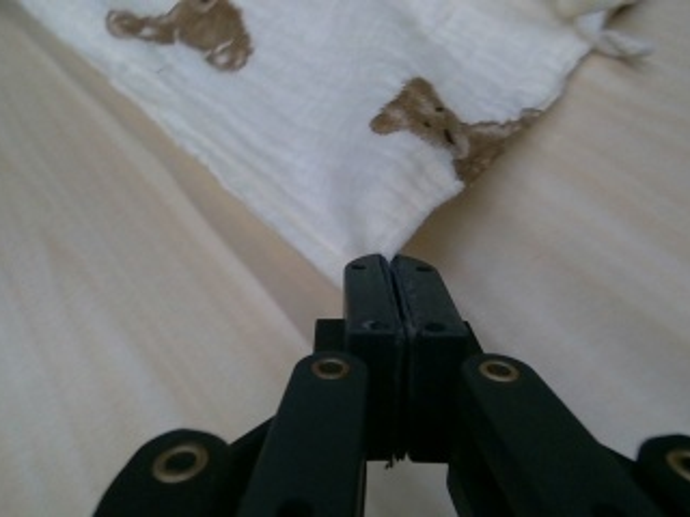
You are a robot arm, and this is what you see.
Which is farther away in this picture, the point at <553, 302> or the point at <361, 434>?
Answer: The farther one is the point at <553, 302>.
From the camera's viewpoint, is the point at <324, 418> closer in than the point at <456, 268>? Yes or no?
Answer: yes
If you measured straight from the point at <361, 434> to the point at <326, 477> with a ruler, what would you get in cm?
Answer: ~0.8 cm
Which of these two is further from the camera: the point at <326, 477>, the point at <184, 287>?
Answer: The point at <184, 287> is the farther one.
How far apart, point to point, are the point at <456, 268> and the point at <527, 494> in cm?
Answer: Around 9.8 cm, point to point.
